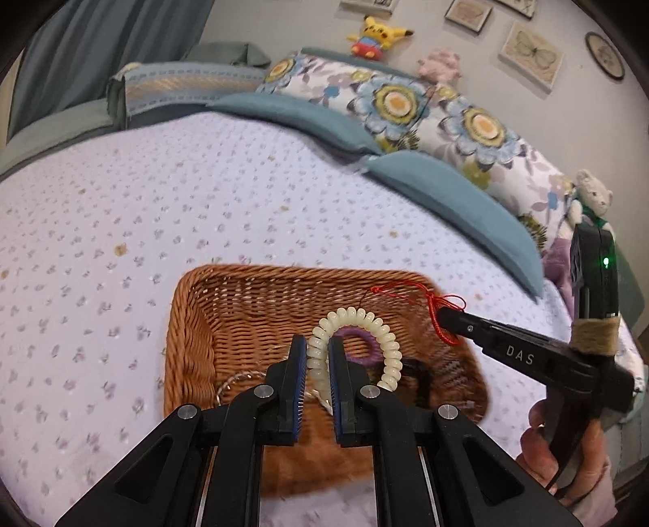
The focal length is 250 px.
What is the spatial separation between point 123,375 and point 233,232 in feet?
0.798

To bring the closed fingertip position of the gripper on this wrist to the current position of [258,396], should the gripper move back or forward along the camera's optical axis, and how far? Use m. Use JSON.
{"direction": "back", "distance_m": 0.054}

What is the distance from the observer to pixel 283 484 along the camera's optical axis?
0.133m

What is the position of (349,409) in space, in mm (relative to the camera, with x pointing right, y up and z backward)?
(10, -42, -72)

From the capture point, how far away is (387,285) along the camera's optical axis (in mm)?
282

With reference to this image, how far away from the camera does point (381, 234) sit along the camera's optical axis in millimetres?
481

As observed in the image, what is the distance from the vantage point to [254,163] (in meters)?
0.545

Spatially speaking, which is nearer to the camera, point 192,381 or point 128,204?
point 192,381

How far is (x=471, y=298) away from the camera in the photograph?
43.3 centimetres

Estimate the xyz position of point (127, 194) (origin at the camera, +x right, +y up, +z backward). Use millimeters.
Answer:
(-334, 145, -326)

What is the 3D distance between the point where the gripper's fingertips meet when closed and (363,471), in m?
0.109

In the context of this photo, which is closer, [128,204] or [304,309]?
[304,309]

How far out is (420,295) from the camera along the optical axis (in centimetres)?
29.4

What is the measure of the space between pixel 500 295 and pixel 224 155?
732 millimetres

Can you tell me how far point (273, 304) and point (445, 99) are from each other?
93.1 centimetres

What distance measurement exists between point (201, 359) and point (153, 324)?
0.081 meters

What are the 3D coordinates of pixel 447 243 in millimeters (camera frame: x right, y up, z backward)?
(302, 80, -535)

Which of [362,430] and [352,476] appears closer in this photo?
[362,430]

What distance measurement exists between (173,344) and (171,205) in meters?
0.281

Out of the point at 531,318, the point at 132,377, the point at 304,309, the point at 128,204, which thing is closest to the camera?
the point at 132,377

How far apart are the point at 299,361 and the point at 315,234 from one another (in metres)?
0.334

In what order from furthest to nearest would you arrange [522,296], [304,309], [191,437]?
1. [522,296]
2. [304,309]
3. [191,437]

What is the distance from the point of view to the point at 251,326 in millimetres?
245

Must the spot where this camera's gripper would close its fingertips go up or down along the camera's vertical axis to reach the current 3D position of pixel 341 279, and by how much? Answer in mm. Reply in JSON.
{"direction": "up", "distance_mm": 33}

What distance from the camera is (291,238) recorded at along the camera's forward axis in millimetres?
374

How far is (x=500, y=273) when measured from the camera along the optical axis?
1.749 ft

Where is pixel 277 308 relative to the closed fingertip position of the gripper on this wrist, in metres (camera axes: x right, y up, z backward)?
(-0.042, 0.003, -0.121)
